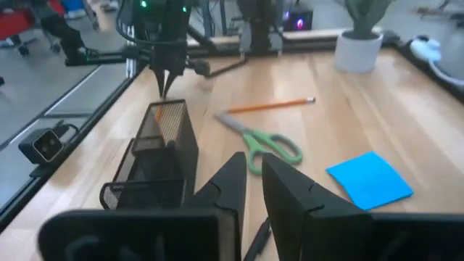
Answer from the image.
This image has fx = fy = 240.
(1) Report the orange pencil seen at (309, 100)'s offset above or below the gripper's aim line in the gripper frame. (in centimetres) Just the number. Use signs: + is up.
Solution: -5.6
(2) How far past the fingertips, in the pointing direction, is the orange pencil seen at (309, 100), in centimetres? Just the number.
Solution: 37.3
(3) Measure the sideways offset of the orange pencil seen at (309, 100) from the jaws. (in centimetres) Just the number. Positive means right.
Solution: 14.6
